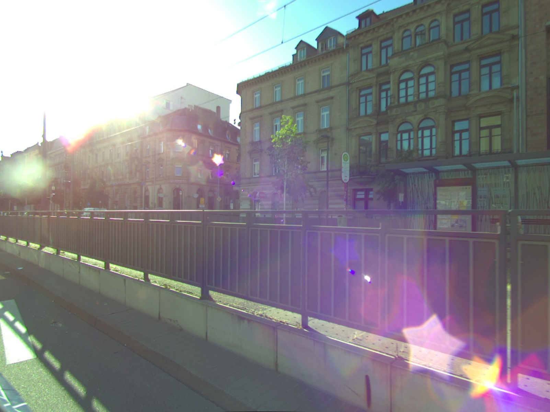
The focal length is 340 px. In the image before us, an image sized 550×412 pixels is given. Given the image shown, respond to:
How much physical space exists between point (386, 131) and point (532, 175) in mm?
17261

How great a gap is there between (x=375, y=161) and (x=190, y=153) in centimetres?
3017

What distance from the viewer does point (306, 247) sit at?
45.4ft

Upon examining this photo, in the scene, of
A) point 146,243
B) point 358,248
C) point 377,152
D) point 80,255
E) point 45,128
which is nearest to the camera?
point 146,243

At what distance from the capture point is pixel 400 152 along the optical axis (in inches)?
943

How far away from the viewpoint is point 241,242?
640 inches

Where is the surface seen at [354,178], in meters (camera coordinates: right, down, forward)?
(6.53, -2.19, 28.39)

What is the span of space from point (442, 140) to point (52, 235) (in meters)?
23.8

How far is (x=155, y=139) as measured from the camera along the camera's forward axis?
51.9 metres

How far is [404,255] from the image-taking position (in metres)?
11.1

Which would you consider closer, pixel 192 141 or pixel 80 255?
pixel 80 255

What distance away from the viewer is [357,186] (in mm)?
29354

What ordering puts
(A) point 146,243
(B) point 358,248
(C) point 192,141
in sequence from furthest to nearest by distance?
(C) point 192,141
(B) point 358,248
(A) point 146,243

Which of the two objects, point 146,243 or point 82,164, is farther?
point 82,164

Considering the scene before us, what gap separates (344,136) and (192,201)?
2766cm

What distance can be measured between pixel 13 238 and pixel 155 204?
41.9 meters

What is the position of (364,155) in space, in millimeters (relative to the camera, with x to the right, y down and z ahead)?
(7703, -4254, 29867)

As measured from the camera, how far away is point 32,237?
9008 millimetres

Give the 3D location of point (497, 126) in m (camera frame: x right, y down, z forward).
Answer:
(14.65, -5.11, 23.04)

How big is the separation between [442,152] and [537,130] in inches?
206

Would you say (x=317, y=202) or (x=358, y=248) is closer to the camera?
(x=358, y=248)

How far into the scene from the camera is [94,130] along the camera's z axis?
222 feet

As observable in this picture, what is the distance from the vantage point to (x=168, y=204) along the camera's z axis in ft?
160
